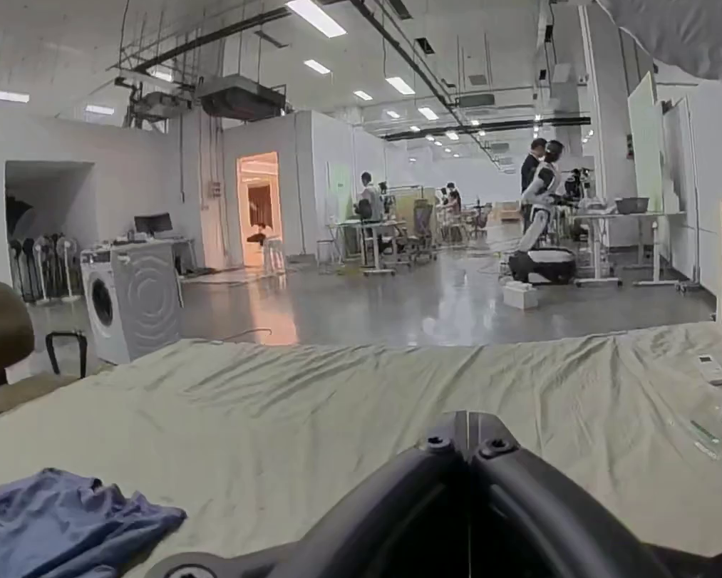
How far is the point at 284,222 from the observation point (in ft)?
21.845

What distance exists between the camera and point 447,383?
0.913 m

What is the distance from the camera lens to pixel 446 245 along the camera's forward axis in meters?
6.095

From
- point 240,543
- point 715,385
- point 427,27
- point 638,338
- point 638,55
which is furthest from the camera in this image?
point 427,27

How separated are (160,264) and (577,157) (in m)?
5.690

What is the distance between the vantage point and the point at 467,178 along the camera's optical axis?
598.1 centimetres

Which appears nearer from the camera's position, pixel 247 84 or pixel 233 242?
pixel 247 84

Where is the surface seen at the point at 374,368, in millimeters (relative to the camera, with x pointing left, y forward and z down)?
(-31, 1066, 208)

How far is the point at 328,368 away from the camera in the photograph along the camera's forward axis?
110.3 cm

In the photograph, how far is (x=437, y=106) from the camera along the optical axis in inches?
246.29

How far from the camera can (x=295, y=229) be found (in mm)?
6635

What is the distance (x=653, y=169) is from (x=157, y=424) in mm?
4138

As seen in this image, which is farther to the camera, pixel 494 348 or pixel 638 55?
pixel 638 55

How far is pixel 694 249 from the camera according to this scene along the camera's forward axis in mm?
2576

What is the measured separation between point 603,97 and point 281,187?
5.127 meters

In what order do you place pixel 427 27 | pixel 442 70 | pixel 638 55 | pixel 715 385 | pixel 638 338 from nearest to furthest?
pixel 715 385 < pixel 638 338 < pixel 638 55 < pixel 427 27 < pixel 442 70

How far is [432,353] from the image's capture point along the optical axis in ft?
3.622

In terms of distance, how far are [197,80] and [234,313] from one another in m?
4.346

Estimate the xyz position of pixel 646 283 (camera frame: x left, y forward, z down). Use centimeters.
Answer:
(-254.9, 302.4, 0.1)

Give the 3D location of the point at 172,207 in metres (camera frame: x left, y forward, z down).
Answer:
(3.371, 6.686, -1.316)

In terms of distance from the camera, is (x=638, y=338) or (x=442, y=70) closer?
(x=638, y=338)

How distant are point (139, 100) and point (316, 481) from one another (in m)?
7.202

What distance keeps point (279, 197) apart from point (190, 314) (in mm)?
2995
